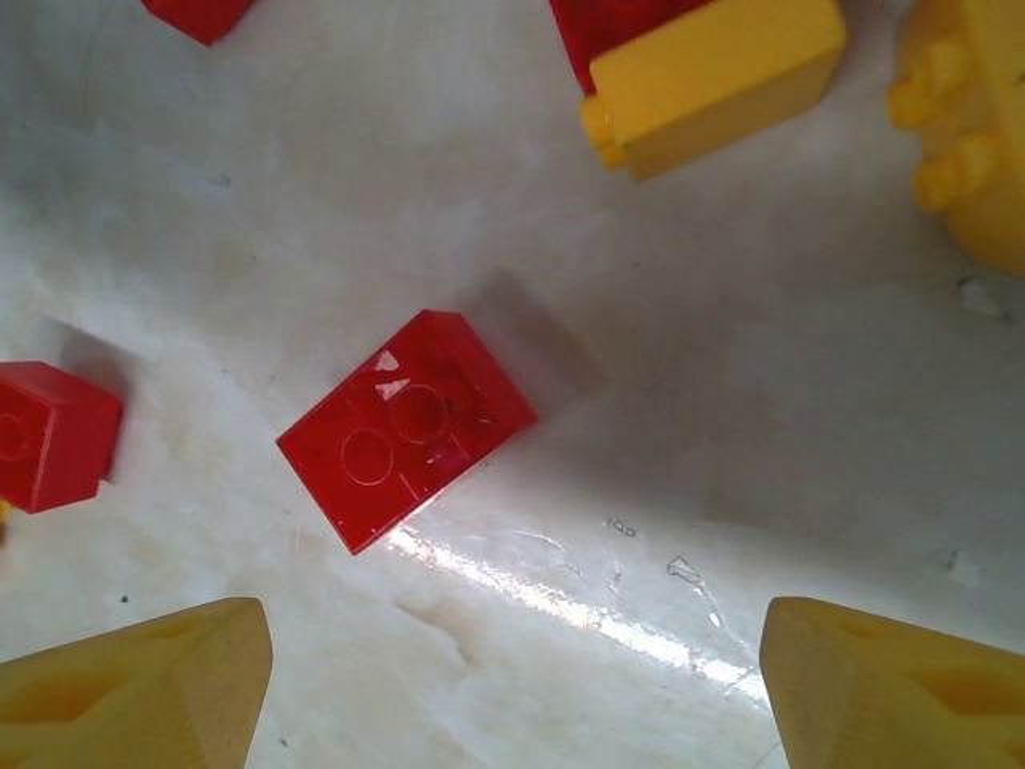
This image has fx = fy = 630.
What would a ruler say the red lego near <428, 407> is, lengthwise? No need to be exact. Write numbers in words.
two inches
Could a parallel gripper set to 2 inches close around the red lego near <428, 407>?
yes
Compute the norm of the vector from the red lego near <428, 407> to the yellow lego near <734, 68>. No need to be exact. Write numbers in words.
three inches
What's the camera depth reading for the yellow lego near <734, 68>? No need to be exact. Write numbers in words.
four inches
